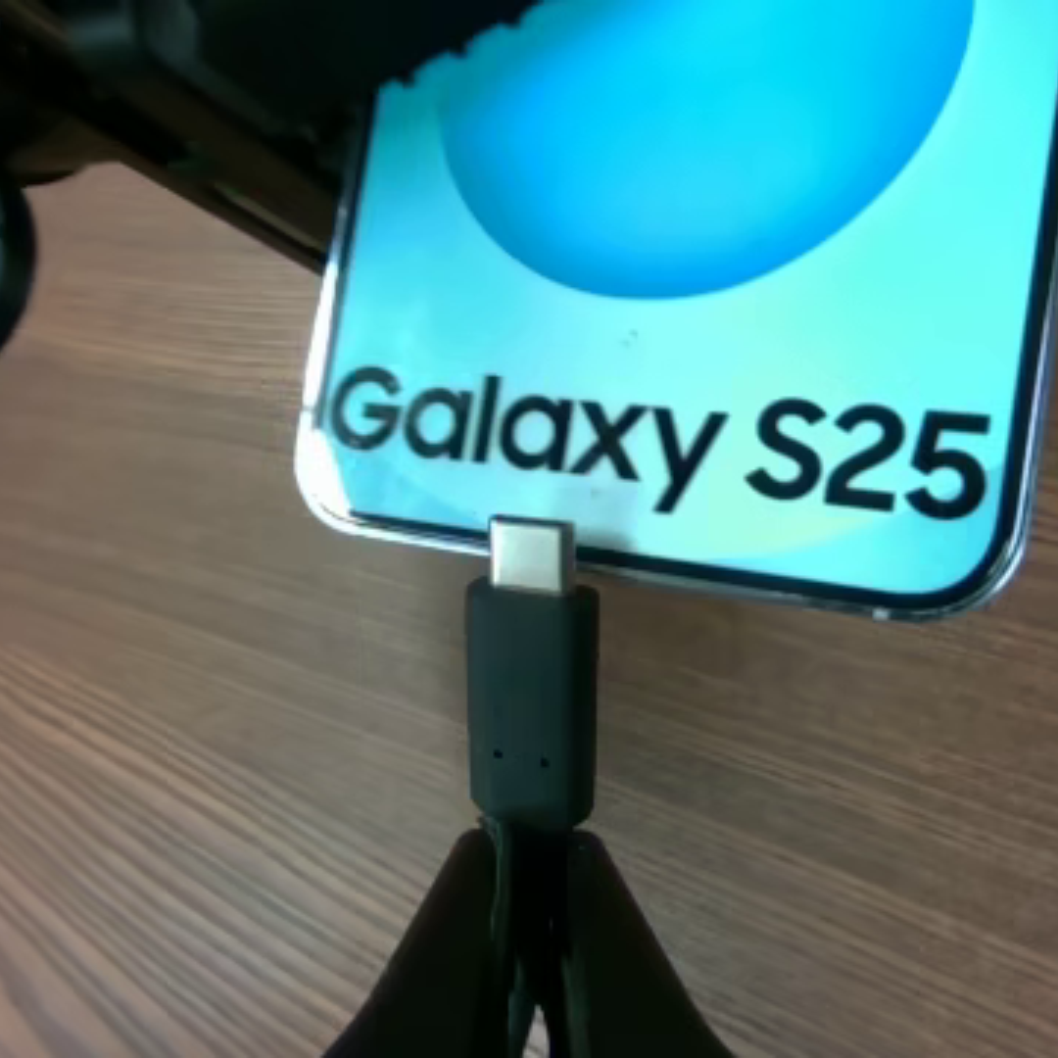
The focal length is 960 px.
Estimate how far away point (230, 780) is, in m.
0.318
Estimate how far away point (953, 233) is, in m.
0.080
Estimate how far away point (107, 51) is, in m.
0.105
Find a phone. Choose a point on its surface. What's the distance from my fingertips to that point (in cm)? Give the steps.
Where the fingertips would meet: at (532, 876), depth ≈ 9.5 cm
Phone: at (697, 268), depth ≈ 8.8 cm
Ahead = object depth - fingertip depth = 8.8 - 9.5 = -0.7 cm
Right of the fingertips ≈ 1.5 cm
Down from the fingertips ≈ -5.9 cm
Total distance = sqrt(ahead^2 + right^2 + down^2) = sqrt((-0.7)^2 + 1.5^2 + (-5.9)^2) = 6.1 cm
